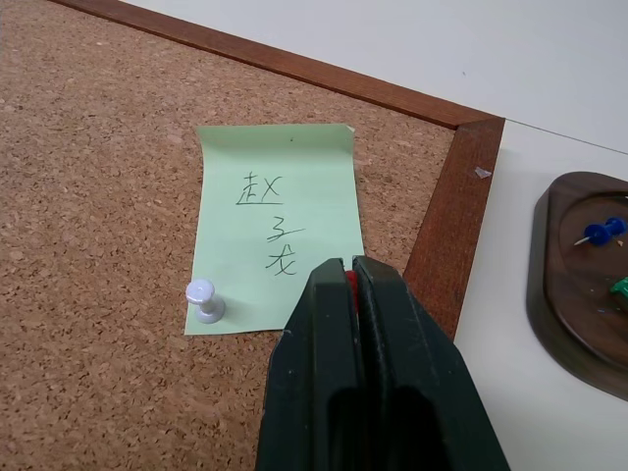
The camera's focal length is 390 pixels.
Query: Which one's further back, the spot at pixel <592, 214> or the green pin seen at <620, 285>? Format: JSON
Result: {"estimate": "spot at pixel <592, 214>"}
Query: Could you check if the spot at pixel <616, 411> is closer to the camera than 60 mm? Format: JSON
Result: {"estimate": false}
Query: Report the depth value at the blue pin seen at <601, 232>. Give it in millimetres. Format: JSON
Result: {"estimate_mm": 125}
